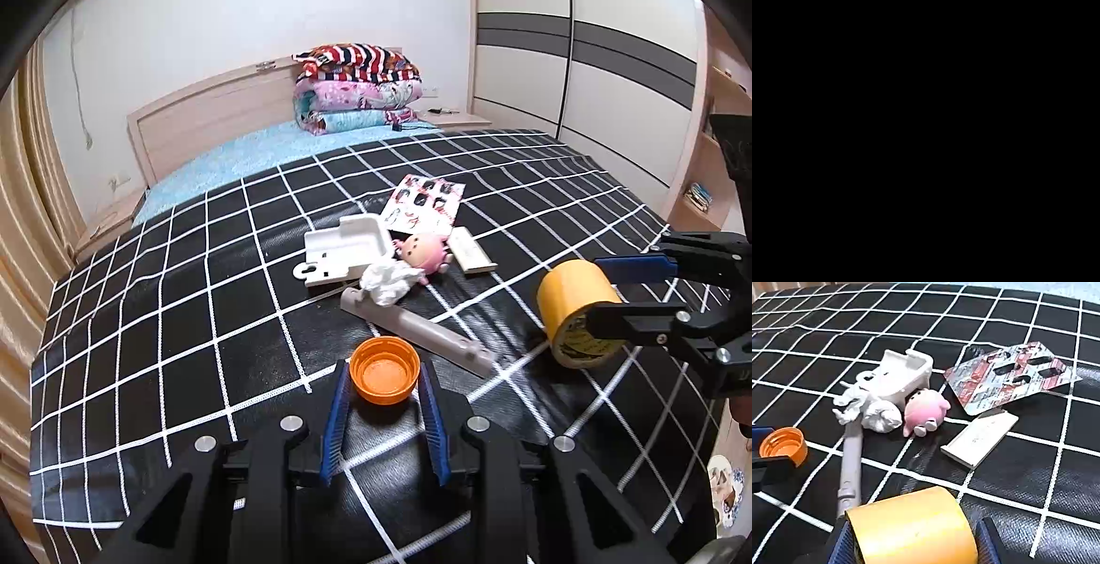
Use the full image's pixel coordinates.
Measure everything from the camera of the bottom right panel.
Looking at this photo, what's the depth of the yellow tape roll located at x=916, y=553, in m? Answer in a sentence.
In this image, the depth of the yellow tape roll located at x=916, y=553 is roughly 0.107 m.
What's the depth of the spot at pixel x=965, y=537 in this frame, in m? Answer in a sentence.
From the lens, the spot at pixel x=965, y=537 is about 0.112 m away.
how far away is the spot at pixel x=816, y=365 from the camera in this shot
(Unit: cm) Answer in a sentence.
The spot at pixel x=816, y=365 lies at roughly 30.5 cm from the camera.
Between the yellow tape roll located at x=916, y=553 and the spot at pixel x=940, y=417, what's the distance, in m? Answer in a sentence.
The Euclidean distance from the yellow tape roll located at x=916, y=553 to the spot at pixel x=940, y=417 measures 0.112 m.
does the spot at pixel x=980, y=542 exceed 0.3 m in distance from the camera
No.
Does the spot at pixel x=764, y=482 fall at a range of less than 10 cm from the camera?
No.
